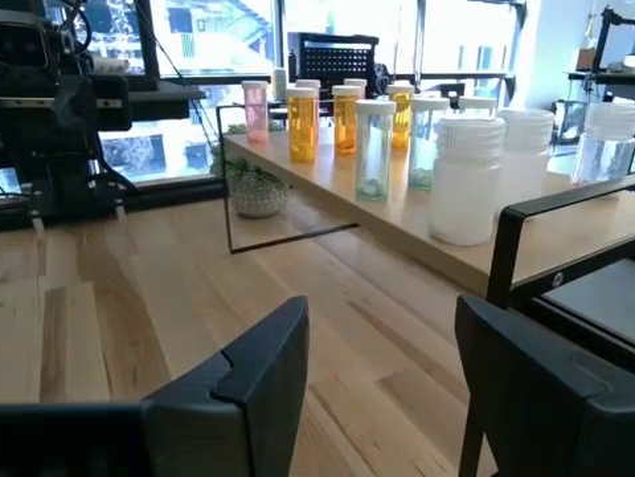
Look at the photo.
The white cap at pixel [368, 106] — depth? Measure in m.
about 0.259 meters
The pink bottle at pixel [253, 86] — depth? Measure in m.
about 0.439 meters
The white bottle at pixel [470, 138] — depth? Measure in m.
about 0.199 meters
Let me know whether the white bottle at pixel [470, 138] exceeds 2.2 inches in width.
no
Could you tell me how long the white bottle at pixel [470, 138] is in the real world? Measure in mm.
about 63 millimeters
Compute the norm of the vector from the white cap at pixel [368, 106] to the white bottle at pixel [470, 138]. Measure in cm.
about 8.2 centimeters
